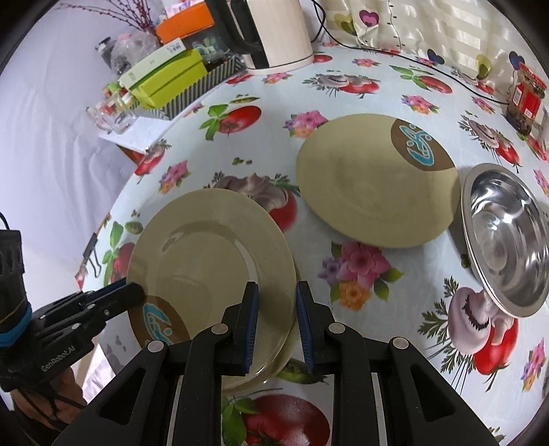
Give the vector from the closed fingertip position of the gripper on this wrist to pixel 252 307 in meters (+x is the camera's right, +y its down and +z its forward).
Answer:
(-0.011, -0.002, -0.034)

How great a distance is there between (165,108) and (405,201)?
42.7cm

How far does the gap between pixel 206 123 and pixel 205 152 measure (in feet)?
0.26

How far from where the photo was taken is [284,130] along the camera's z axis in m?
0.23

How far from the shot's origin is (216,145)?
25.3 cm

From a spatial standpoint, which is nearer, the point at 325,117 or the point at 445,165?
the point at 445,165

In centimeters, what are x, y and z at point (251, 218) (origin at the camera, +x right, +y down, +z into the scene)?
(-1.5, -1.0, 14.2)

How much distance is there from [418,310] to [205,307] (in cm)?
15.5

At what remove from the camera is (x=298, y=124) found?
0.749ft

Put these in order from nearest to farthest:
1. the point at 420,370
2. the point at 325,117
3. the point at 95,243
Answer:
the point at 420,370 → the point at 325,117 → the point at 95,243

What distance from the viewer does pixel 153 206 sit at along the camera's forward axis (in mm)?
242

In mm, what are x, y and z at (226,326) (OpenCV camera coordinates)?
(-19, 38, 79)

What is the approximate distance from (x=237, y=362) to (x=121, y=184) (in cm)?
117.8

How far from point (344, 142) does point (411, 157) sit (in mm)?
68

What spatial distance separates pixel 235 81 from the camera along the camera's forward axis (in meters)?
0.35

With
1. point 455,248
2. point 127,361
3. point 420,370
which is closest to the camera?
point 420,370

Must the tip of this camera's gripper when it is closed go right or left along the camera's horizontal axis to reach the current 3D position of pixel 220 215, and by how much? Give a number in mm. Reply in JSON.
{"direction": "left", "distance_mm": 40}

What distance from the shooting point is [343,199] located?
0.529ft

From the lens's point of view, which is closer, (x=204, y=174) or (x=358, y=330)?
(x=358, y=330)

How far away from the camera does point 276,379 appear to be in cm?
12.6

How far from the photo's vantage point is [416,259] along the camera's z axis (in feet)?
0.44

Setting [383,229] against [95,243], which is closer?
[383,229]

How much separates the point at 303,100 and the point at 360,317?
0.897ft

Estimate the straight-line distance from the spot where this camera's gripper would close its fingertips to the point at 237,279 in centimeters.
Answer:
2.9

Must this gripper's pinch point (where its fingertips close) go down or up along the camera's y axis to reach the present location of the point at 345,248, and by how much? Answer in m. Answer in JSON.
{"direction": "up", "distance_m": 0.025}

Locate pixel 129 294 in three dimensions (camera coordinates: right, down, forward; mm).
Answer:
(-117, 49, 137)

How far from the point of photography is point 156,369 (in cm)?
5.2
